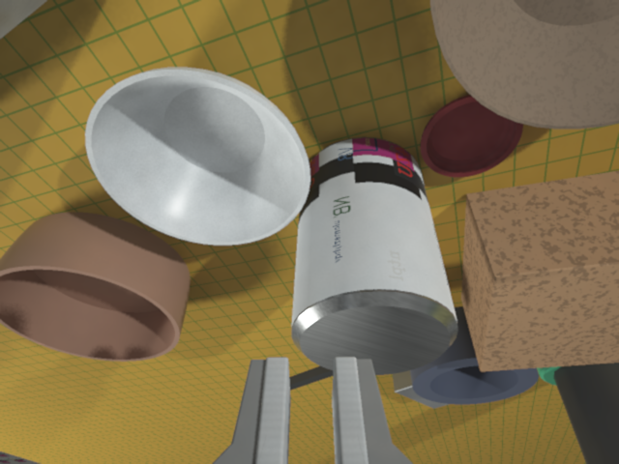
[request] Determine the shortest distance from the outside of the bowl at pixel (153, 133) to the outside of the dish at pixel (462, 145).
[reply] Around 2.6 in
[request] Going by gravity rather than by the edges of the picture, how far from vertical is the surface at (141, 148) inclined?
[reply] Around 39°
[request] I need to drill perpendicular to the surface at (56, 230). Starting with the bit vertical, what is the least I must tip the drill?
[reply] Around 85°
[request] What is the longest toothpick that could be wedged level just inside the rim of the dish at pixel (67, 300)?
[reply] Around 5.0 in
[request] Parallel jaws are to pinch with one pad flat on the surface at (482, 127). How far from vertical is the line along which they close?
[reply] Around 0°
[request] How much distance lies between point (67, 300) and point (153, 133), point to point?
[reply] Around 8.5 in
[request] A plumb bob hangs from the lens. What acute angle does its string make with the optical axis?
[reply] Around 48°
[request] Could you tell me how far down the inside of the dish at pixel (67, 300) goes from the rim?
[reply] Around 1.7 in
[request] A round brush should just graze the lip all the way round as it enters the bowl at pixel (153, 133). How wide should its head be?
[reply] Around 4.0 in
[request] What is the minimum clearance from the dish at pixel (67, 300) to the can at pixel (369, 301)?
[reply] Around 4.4 in
